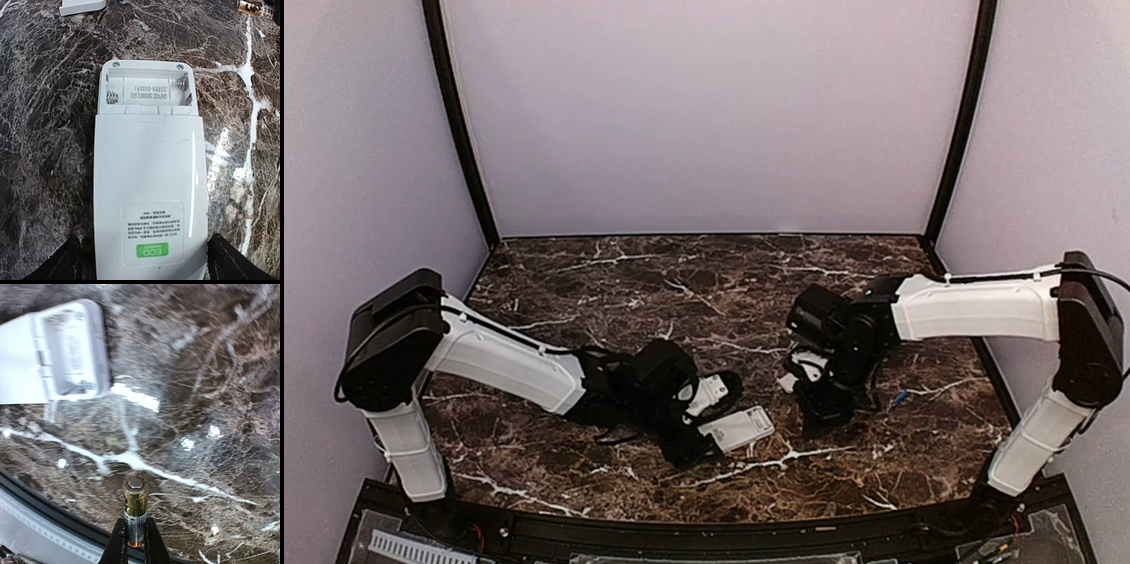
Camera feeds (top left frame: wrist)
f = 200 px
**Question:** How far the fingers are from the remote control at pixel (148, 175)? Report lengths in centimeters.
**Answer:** Around 3.8 cm, I'd say.

